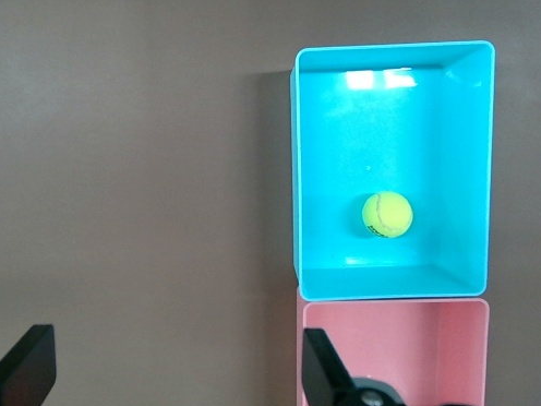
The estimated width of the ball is 6.7 cm.
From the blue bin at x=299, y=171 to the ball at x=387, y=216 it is 15.0 cm.
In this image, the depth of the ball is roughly 58.5 cm.
